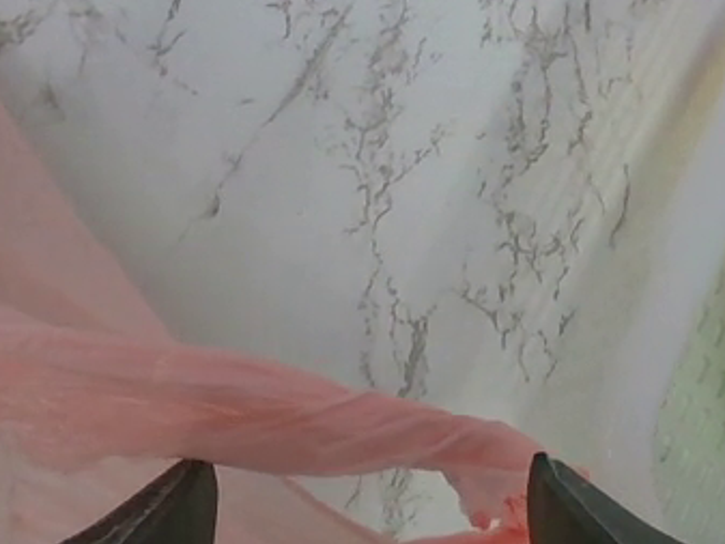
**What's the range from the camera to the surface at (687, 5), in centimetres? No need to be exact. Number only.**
32

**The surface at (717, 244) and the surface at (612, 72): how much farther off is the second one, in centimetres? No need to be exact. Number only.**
13

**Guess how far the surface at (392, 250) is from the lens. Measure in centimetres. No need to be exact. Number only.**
27

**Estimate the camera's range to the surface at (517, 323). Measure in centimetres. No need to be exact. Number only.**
28

